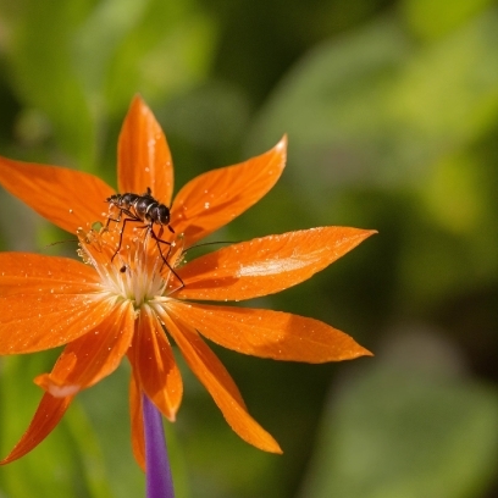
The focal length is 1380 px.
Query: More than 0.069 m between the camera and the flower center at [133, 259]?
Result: yes
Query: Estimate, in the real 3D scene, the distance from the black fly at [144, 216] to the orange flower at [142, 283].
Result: Taking depth into account, the black fly at [144, 216] and the orange flower at [142, 283] are 0.008 m apart.
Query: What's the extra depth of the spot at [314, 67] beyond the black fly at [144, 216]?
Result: The depth gap between the black fly at [144, 216] and the farther spot at [314, 67] is 0.084 m.
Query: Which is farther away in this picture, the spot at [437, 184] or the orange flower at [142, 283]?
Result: In terms of distance to the camera, between the spot at [437, 184] and the orange flower at [142, 283] the larger belongs to the spot at [437, 184].
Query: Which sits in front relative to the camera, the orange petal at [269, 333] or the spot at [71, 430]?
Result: Looking at the orange petal at [269, 333] and the spot at [71, 430], the camera sits closer to the orange petal at [269, 333].
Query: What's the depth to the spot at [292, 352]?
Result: The camera is separated from the spot at [292, 352] by 0.143 m.
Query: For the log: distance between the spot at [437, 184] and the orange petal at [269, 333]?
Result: The spot at [437, 184] and the orange petal at [269, 333] sit about 0.101 m from each other.
